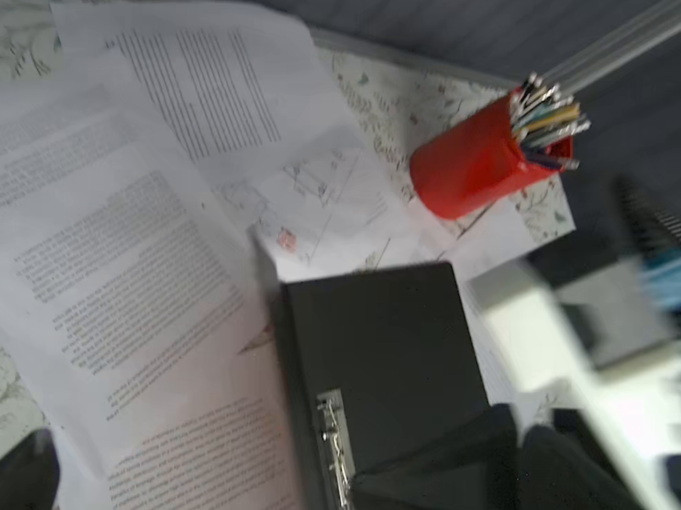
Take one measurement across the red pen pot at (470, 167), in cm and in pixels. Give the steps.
Real size ≈ 9.3 cm
Opposite edges: (454, 126), (495, 199)
Size in pixels = sqrt((495 - 454)^2 + (199 - 126)^2) = 84 px
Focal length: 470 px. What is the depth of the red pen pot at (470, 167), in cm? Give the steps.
Depth = focal length * real size / size in pixels = 470 * 9.3 / 84 = 52.0 cm
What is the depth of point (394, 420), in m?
0.48
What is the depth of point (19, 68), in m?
0.42
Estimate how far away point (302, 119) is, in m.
0.56
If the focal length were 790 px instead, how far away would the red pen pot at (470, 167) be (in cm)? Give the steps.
Depth = focal length * real size / size in pixels = 790 * 9.3 / 84 = 87.5 cm
